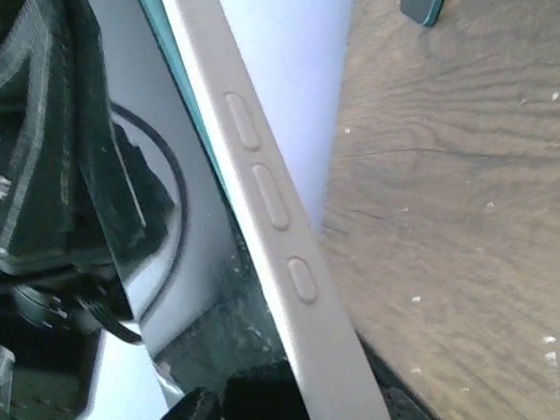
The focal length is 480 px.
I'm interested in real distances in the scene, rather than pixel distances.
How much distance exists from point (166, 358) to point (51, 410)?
19.0cm

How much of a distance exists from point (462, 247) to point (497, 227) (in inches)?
1.42

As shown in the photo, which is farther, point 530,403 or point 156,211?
point 530,403

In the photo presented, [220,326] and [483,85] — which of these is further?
[483,85]

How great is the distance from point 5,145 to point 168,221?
83mm

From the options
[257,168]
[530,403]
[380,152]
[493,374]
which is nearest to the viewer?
[257,168]

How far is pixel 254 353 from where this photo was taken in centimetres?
8.9

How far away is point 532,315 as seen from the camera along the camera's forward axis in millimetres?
254

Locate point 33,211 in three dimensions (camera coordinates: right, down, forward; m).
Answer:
(-0.075, 0.001, 0.149)

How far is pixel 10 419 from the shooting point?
0.280 metres

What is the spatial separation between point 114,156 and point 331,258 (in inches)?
18.35

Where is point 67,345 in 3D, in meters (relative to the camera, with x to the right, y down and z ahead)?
(-0.120, 0.076, 0.268)

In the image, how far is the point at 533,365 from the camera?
0.248 metres

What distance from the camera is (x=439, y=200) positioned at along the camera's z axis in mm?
361

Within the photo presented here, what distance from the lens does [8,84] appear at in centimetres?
15.4

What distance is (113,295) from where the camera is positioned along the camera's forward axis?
0.238 metres

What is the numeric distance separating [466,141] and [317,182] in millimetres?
371

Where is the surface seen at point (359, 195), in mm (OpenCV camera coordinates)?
(85, -15, 520)

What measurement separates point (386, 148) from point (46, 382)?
0.344 meters

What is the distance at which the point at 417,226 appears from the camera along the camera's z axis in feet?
1.280

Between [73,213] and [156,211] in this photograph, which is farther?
[73,213]

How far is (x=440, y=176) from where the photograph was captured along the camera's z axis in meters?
0.363

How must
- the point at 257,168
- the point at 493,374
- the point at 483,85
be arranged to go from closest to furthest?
the point at 257,168
the point at 493,374
the point at 483,85
